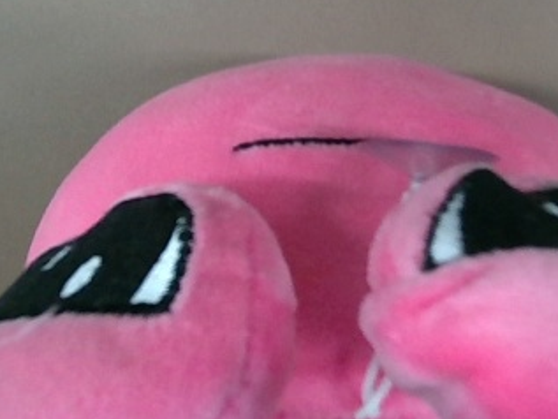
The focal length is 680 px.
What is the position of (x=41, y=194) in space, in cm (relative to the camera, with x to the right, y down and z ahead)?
(-9.8, -0.7, 29.7)

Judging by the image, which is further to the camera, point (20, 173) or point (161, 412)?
point (20, 173)

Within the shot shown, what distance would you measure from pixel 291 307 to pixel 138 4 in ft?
0.553

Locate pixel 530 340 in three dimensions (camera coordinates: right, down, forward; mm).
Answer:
(42, 22, 110)

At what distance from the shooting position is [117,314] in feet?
0.409

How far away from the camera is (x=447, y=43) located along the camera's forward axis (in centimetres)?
24.9

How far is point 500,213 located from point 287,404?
0.091m

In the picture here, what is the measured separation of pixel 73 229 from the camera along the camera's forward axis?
0.714ft

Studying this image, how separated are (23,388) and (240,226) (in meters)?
0.052

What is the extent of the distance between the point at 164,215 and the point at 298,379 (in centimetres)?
7.4

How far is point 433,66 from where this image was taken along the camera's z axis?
0.813ft

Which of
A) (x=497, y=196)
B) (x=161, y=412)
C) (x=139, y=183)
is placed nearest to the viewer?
(x=161, y=412)

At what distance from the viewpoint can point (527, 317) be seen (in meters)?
0.112

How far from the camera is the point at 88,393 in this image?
0.365 ft

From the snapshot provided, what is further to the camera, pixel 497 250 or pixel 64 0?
pixel 64 0

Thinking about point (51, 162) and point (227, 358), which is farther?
point (51, 162)

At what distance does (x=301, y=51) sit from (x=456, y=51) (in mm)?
59

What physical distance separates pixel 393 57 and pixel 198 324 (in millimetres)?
155

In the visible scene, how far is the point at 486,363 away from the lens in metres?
0.112

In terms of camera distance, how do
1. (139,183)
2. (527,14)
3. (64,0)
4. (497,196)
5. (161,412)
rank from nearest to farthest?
(161,412) < (497,196) < (139,183) < (527,14) < (64,0)

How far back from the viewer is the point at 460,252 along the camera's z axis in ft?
0.411

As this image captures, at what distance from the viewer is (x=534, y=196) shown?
14.6cm

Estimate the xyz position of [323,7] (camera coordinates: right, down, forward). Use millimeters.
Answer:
(17, -76, 252)
